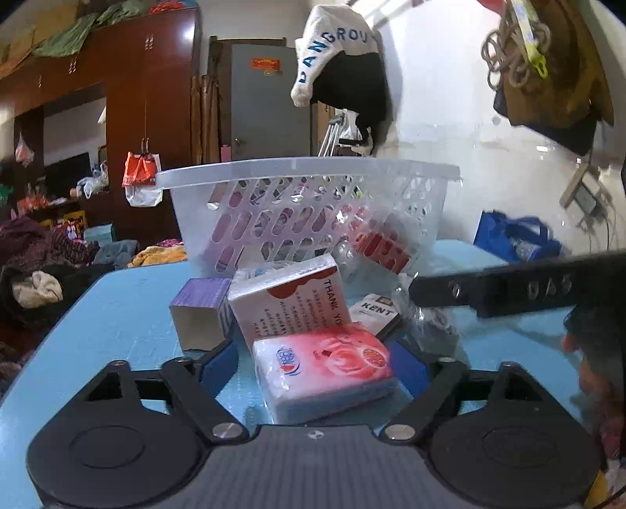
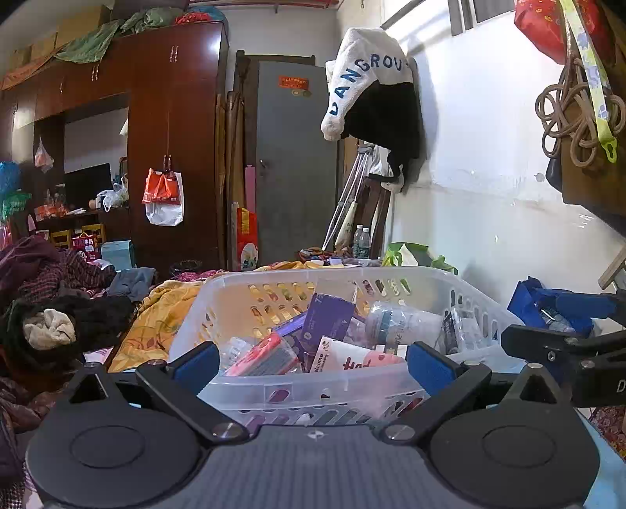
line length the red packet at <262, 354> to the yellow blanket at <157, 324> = 35.3 in.
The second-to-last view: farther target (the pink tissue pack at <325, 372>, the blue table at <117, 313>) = The blue table.
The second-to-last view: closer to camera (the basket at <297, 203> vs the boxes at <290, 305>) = The boxes.
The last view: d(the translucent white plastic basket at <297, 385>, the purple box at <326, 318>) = 4.0 in.
